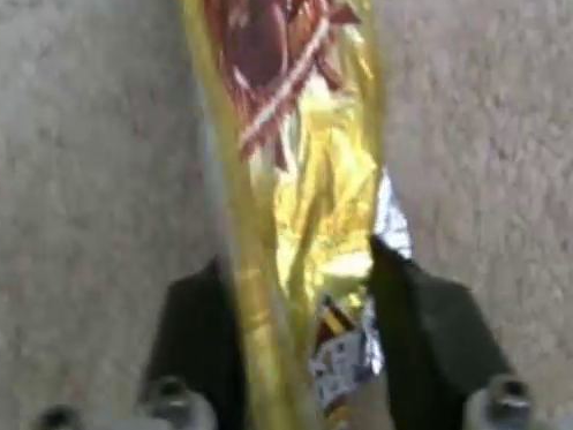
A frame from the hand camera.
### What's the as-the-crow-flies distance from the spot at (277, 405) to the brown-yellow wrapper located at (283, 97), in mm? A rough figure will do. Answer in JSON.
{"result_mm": 45}

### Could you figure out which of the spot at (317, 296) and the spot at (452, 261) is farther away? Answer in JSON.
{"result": "spot at (452, 261)"}

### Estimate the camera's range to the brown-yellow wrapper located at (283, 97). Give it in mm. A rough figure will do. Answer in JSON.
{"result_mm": 112}

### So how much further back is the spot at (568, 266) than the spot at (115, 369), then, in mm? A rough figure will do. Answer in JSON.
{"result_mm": 21}

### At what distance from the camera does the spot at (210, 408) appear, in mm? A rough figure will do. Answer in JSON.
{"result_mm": 85}

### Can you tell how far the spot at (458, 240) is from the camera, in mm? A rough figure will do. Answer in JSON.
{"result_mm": 130}

